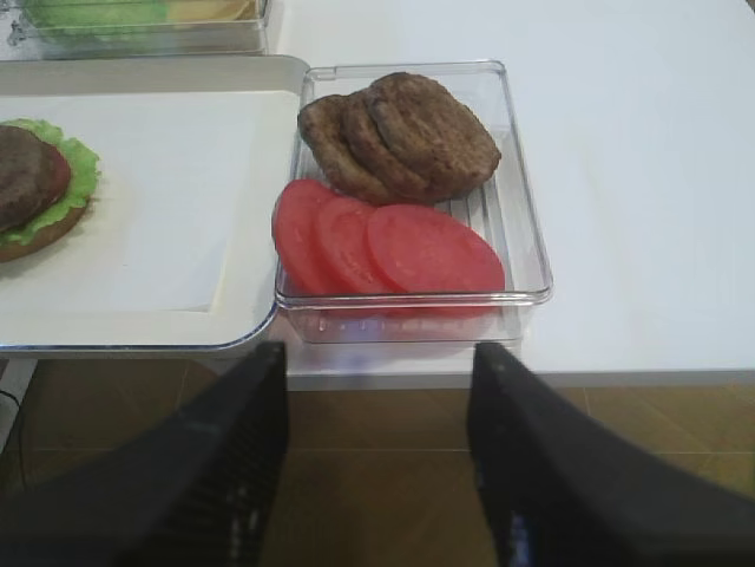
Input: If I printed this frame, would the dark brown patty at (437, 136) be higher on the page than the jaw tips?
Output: Yes.
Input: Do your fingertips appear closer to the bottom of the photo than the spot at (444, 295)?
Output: Yes.
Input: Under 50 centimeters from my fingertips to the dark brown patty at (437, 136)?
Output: Yes.
